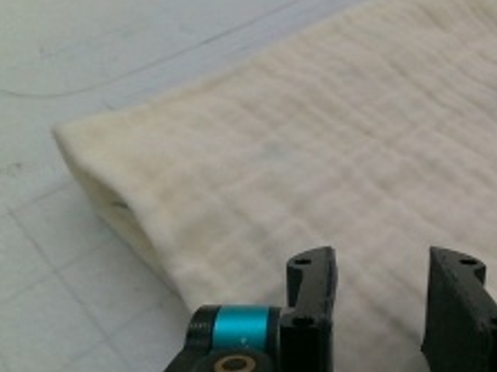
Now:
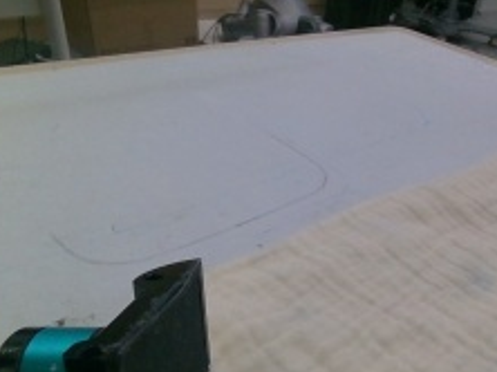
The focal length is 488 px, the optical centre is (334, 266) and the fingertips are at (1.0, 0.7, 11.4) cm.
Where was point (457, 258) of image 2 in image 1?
[484, 75]
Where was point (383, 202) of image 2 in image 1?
[389, 2]
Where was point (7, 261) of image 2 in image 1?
out of view
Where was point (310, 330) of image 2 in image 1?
[284, 171]
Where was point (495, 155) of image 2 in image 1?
out of view
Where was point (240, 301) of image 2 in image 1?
[190, 136]
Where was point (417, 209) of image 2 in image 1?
[434, 10]
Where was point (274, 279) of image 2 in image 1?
[238, 106]
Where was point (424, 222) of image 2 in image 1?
[442, 28]
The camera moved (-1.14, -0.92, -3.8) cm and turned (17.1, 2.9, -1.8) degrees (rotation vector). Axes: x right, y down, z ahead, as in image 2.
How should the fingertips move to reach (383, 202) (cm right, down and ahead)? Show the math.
Same point in image 1: (389, 2)
Lens distortion: small
Without the rotation = (389, 2) rotated by (-17.1, -2.9, 1.8) degrees = (365, 170)
Disparity in y = 170 − 202 = -32 px
Pixels from centre = 170 − 266 = -96 px
Depth = (focal length × move down − pixels from centre × move ahead) / disparity = (488 × (-0.92) − (-96) × (-3.8)) / (-32) = (-448.96 − 364.8) / (-32) = -813.76 / (-32) = 25.4 cm
Right of the camera = (x − centre x) × depth / focal length = (383 − 334) × 25.4 / 488 = 2.6 cm
Down from the camera = (y − centre y) × depth / focal length = (202 − 266) × 25.4 / 488 = -3.3 cm
Offset = (right, down, depth) − fingertips = (2.6, -3.3, 25.4) − (1.0, 0.7, 11.4) = (1.6, -4.0, 14.0) cm
Between the fingers? no
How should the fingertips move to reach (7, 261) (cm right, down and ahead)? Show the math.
Same point in image 1: out of view, so can't triangulate
Estimated depth ≈ 19.1 cm
Right of the camera = (x − centre x) × depth / focal length = (7 − 334) × 19.1 / 488 = -12.8 cm
Down from the camera = (y − centre y) × depth / focal length = (261 − 266) × 19.1 / 488 = -0.2 cm
Offset = (right, down, depth) − fingertips = (-12.8, -0.2, 19.1) − (1.0, 0.7, 11.4) = (-13.8, -0.9, 7.7) cm
Between the fingers? no
